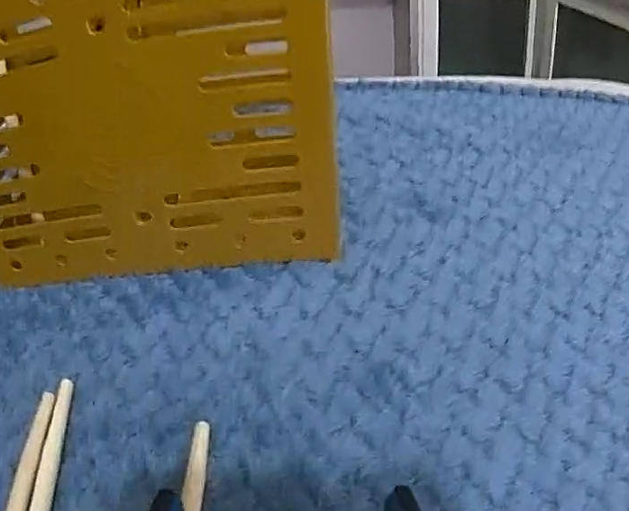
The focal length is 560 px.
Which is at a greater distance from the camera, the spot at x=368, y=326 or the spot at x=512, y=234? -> Probably the spot at x=512, y=234.
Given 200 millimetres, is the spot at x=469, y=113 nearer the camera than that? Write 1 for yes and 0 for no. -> 0
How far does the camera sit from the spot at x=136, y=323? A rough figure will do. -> Approximately 194 millimetres.
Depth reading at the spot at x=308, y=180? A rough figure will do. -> 198 millimetres from the camera.
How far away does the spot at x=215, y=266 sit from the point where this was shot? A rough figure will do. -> Close to 217 millimetres.
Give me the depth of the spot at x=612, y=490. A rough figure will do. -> The camera is 130 millimetres from the spot at x=612, y=490.
